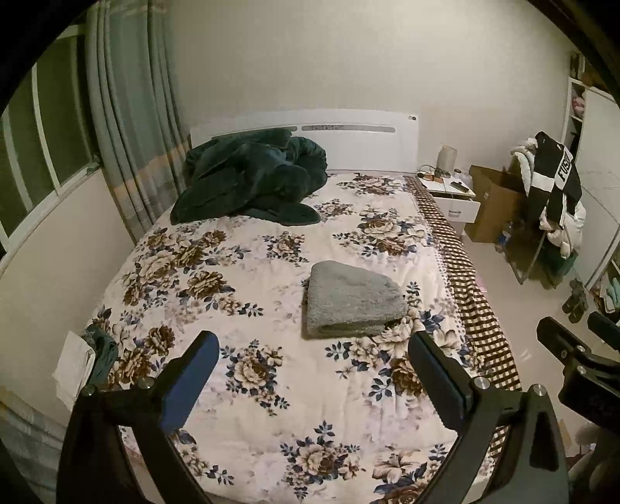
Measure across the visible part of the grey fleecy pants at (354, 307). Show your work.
True span: about 22.9 cm
Edges: (354, 266), (354, 337)
Span in the image = 337 - 266 = 71 px
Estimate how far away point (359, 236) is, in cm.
103.6
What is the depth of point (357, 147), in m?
1.542
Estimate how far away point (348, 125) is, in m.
1.463
